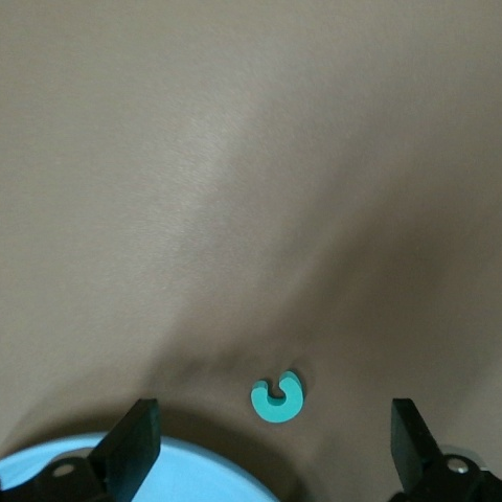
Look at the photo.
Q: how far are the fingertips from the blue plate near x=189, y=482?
Around 75 mm.
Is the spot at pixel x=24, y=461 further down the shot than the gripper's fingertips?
Yes.
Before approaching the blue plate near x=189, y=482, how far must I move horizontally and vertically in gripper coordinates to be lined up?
Left by 45 mm, down by 53 mm.
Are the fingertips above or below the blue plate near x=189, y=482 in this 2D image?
Above.
